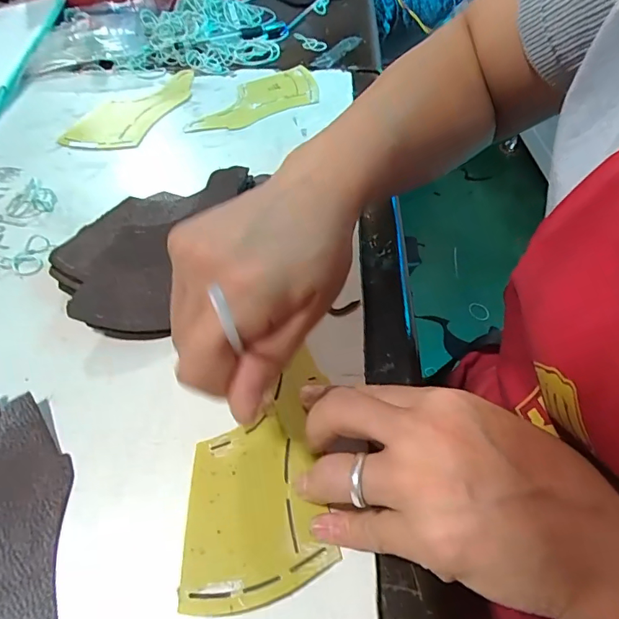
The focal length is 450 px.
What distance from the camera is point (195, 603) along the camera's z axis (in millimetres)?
198

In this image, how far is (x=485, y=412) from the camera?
0.639ft

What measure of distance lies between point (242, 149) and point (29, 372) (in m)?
0.25

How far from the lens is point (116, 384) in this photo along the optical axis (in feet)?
0.88

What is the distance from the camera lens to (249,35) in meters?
0.53

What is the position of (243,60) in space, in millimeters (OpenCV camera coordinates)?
(-75, -281, 505)

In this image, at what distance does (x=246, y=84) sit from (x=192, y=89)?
0.06 m

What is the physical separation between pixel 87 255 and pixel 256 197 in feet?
0.54

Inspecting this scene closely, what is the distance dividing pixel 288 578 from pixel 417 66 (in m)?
0.30

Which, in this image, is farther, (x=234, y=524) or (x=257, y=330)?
(x=234, y=524)

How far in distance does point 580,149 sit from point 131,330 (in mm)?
270

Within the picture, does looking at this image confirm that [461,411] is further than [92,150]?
No

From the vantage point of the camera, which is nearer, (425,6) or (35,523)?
(35,523)

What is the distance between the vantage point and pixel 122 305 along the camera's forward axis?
0.941ft

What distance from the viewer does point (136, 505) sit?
22.9cm

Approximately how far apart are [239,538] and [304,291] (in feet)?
0.41

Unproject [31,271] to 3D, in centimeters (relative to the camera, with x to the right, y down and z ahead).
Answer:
(-20.1, -2.7, 32.4)

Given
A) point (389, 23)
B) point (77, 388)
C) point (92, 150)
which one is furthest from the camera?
point (389, 23)

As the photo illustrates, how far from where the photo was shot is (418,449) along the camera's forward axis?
182 mm

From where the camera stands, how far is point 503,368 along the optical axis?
0.28 meters

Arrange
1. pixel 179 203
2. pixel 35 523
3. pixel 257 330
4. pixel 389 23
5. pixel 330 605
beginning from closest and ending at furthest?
pixel 257 330, pixel 330 605, pixel 35 523, pixel 179 203, pixel 389 23

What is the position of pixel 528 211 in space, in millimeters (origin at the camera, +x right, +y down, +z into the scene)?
(750, -334, 1531)

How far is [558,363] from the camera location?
19.1 cm
